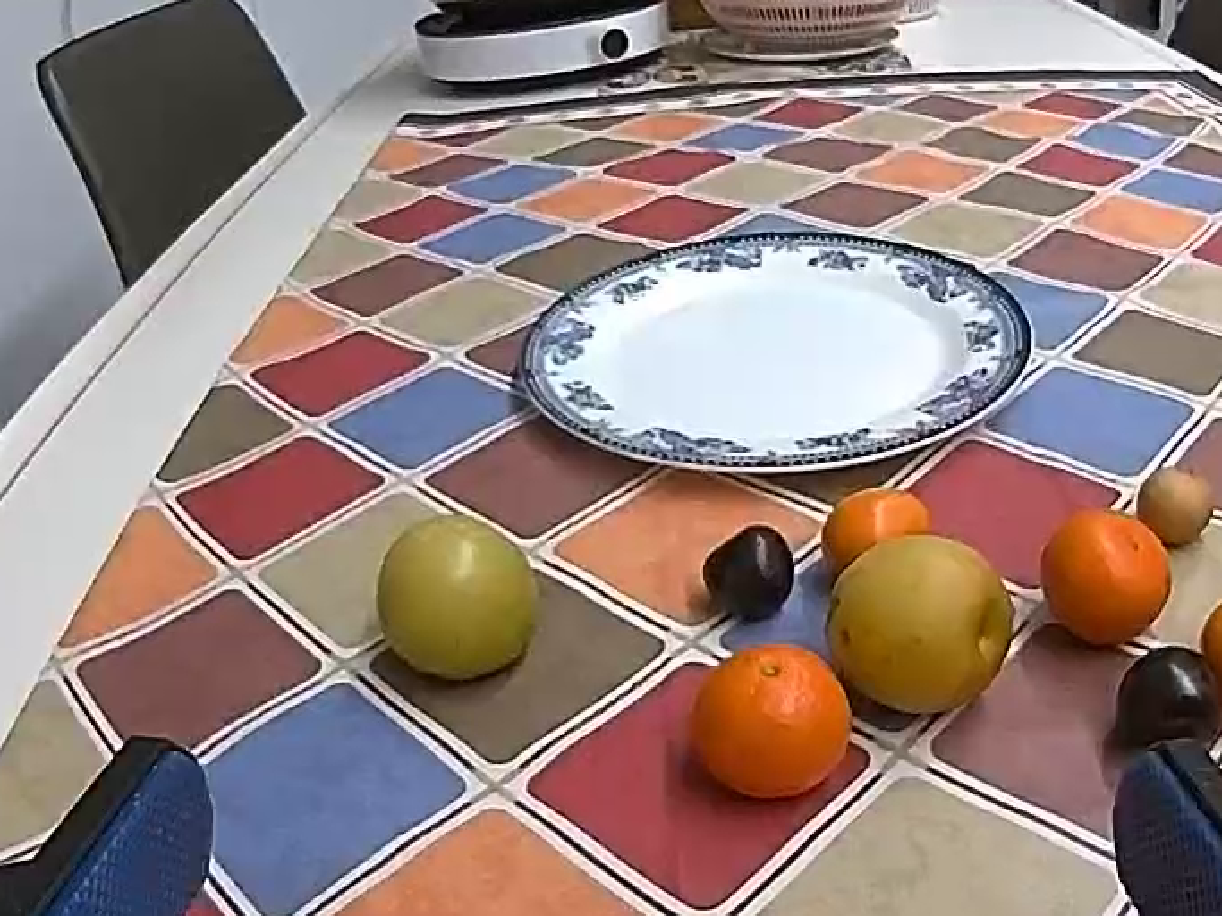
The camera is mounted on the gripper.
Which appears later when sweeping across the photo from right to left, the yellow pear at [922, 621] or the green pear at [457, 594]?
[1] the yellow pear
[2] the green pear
2

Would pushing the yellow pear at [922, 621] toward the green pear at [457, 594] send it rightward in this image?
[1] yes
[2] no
2

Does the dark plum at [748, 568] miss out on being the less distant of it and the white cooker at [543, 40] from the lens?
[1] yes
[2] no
2

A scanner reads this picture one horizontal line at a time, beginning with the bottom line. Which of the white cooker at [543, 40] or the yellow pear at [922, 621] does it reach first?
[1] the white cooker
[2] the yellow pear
2

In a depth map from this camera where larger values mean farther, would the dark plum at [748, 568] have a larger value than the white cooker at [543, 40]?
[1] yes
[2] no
2

